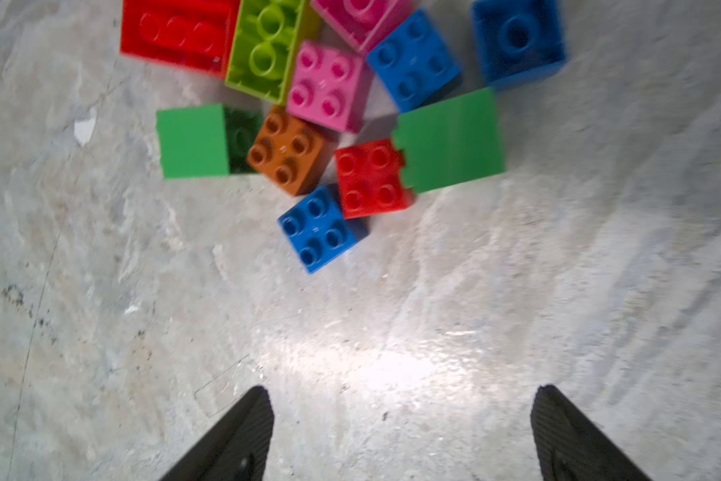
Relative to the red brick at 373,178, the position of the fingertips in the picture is lower.
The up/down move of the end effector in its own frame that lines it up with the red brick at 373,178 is 30 millimetres up.
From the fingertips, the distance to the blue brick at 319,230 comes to 94 millimetres.
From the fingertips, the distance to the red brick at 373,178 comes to 95 millimetres.
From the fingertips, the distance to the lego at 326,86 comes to 131 millimetres.
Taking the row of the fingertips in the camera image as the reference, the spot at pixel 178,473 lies below it.
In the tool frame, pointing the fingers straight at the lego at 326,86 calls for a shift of 34 millimetres left and 67 millimetres up.
